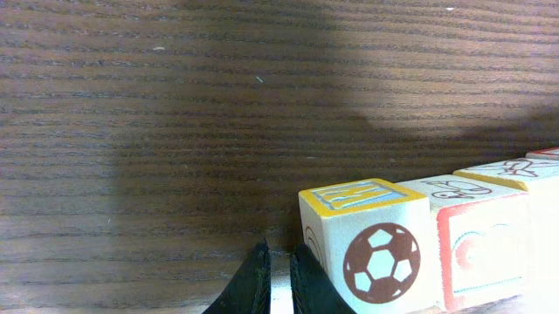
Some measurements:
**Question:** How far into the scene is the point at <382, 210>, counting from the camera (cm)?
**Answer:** about 7.4 centimetres

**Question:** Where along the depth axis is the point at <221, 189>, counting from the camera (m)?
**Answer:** about 0.093 metres

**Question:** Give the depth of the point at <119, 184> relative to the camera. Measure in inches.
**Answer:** about 3.4 inches

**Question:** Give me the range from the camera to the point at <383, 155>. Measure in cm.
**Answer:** about 10.4 centimetres

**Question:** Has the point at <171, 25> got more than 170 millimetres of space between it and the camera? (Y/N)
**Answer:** N

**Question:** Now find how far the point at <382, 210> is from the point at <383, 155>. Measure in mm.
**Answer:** about 35 millimetres

